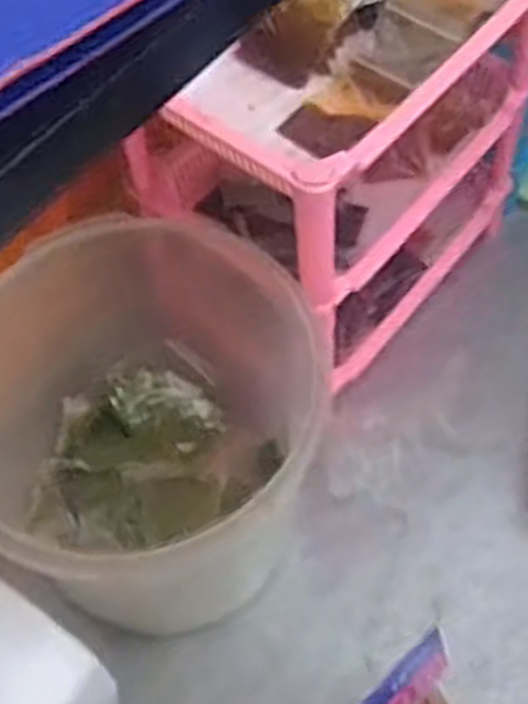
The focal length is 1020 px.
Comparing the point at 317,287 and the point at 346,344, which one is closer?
the point at 317,287

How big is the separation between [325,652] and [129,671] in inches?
5.85

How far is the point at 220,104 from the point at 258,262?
4.60 inches

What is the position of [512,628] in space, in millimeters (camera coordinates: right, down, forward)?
(192, 211, 814)

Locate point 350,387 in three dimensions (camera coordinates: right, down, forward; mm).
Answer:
(76, 30, 899)

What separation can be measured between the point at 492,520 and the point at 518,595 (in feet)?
0.21

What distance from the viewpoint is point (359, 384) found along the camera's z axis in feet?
3.00

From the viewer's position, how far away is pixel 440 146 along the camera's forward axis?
0.85 metres

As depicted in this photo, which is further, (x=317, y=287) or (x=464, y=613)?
(x=464, y=613)

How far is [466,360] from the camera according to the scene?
3.041 ft

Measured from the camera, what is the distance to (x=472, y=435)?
897 mm

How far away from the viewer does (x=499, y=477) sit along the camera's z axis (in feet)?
2.89

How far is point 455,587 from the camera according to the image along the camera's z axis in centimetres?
82.9

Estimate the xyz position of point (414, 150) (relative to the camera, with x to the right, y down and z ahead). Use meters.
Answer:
(0.128, -0.171, 0.851)

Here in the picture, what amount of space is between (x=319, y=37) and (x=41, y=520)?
42.8 cm

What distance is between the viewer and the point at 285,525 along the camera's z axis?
85.1 cm

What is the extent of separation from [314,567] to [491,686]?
157mm

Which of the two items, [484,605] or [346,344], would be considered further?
[346,344]

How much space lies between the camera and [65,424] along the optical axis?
0.86m

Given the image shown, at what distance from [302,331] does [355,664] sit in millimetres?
273

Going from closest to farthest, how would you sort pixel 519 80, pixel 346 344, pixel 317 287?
pixel 317 287 < pixel 519 80 < pixel 346 344

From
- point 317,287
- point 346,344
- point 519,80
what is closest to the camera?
point 317,287

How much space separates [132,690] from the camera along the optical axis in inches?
32.25
